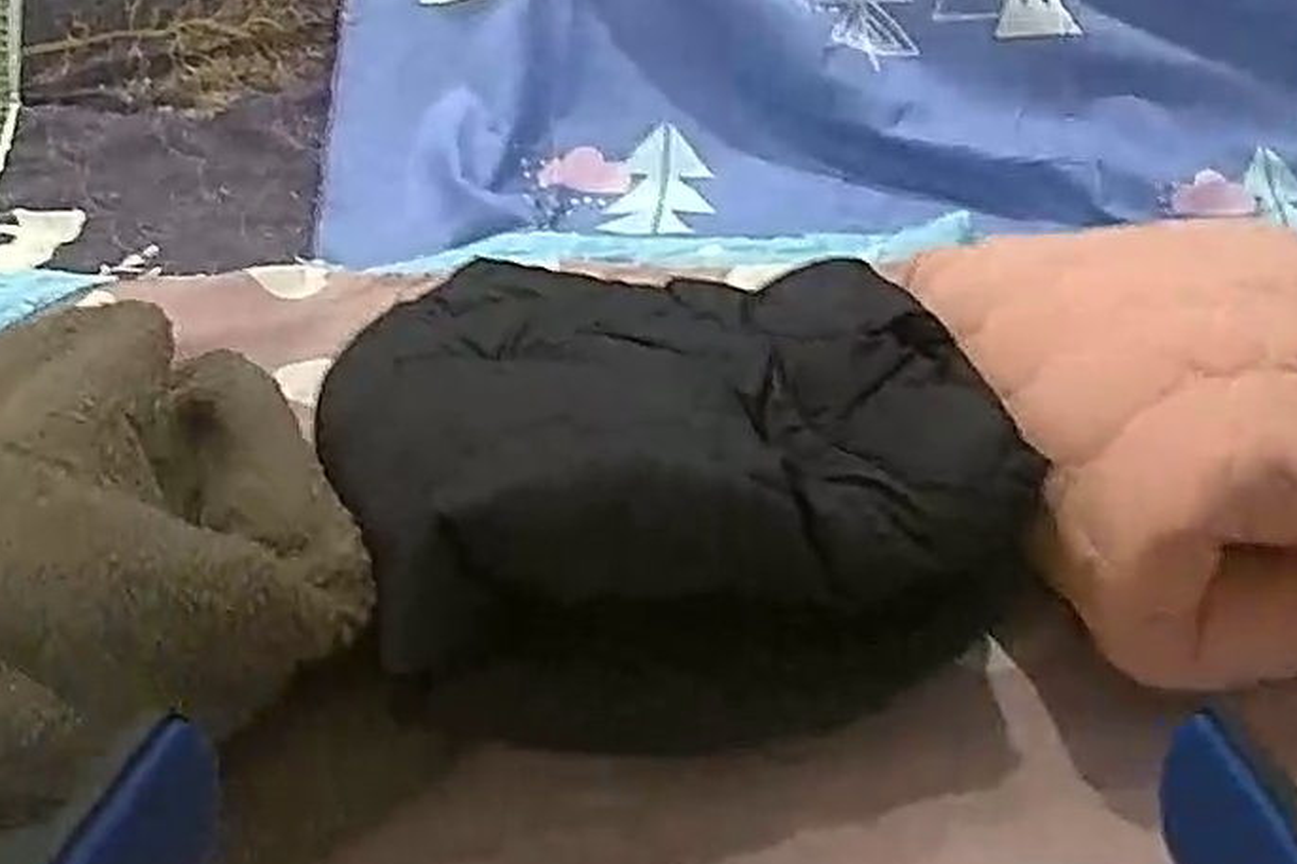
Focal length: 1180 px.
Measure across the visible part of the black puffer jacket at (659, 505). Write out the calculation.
Real size: about 22.9 cm
Endpoints: (349, 507), (1037, 504)
Size in the image = sqrt((1037 - 349)^2 + (507 - 504)^2) = 688 px
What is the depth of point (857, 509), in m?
0.376
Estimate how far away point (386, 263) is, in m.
1.004
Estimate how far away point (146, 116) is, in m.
1.185
